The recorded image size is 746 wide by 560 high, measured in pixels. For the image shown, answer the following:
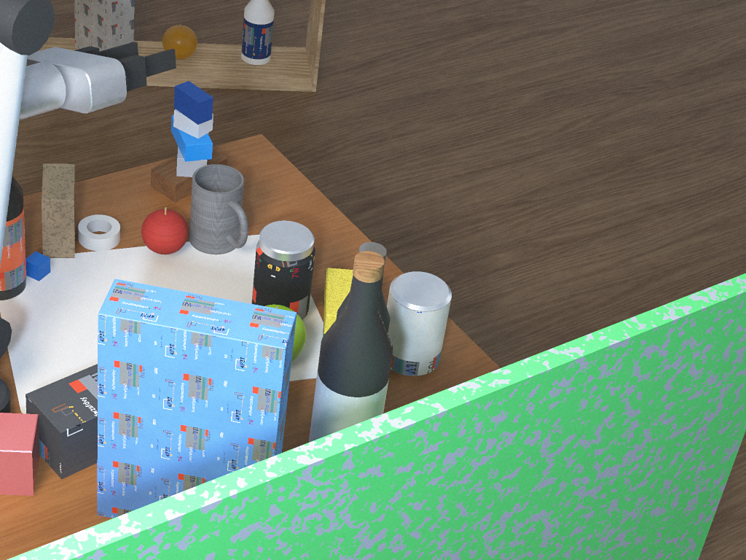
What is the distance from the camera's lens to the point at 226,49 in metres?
3.570

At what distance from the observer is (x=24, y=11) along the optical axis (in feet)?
4.678

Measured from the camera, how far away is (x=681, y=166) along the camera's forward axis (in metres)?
3.409

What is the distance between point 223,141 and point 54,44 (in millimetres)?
525

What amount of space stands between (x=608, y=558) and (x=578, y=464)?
196 millimetres

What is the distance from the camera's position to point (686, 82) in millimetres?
3714

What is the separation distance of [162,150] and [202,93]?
1.235 metres

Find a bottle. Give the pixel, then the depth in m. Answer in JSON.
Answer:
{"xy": [354, 356], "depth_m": 1.545}

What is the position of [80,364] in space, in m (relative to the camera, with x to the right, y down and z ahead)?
(-0.344, 0.100, 1.782)

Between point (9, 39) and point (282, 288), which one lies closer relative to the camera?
point (9, 39)

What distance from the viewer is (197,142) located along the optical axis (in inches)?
79.67

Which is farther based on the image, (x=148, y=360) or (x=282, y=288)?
(x=282, y=288)

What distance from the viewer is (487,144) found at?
339.1cm

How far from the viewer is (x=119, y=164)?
124.58 inches

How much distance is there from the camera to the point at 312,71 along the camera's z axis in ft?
11.398

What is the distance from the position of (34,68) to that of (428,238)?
1598 mm

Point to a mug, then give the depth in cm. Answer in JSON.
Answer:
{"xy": [217, 210], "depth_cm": 193.2}

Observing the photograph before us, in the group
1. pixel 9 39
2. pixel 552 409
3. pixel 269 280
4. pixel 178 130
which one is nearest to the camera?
pixel 552 409

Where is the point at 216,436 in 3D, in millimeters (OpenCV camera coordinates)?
(-156, 155, 1506)
